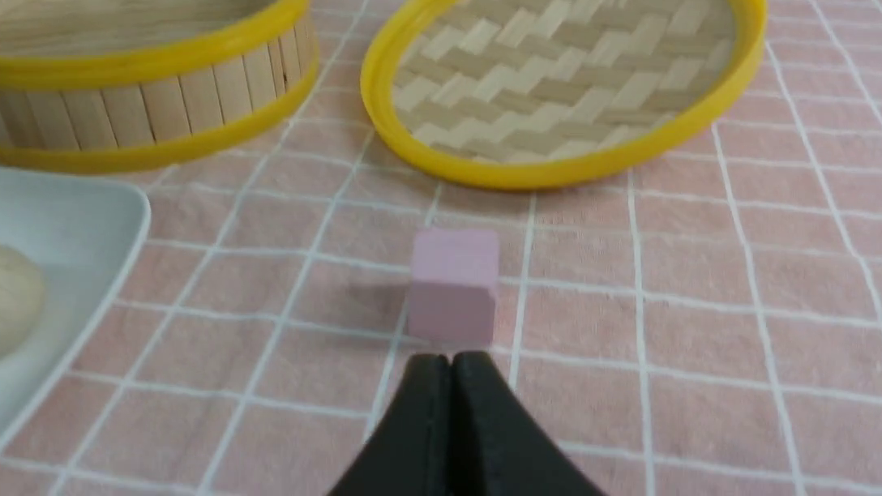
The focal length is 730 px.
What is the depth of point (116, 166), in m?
0.392
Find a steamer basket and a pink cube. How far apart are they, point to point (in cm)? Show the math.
Steamer basket: at (145, 85), depth ≈ 37.2 cm
Pink cube: at (455, 266), depth ≈ 28.1 cm
Offset in the image plane ≈ 17.4 cm
Depth offset = 37.2 - 28.1 = 9.1 cm
Total distance = √(offset in the image plane² + depth offset²) = √(17.4² + 9.1²) = 19.6 cm
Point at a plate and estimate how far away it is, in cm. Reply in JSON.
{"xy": [69, 219], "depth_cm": 34.3}
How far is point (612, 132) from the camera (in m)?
0.371
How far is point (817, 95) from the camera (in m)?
0.453
